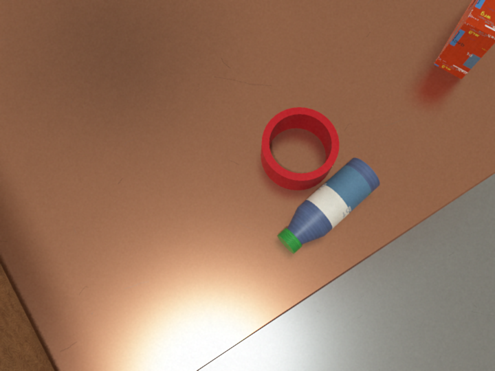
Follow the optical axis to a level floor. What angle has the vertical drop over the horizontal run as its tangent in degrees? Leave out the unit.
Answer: 75
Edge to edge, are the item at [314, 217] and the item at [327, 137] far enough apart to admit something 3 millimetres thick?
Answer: yes
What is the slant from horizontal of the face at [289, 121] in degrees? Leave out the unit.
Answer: 90
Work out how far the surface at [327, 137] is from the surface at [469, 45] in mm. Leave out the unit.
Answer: 207
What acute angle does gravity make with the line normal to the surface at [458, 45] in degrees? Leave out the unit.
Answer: 90
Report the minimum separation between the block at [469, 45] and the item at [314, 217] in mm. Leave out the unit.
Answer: 190
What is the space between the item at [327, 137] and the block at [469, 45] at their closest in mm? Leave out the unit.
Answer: 186
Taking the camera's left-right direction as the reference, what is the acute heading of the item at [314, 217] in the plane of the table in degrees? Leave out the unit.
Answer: 42
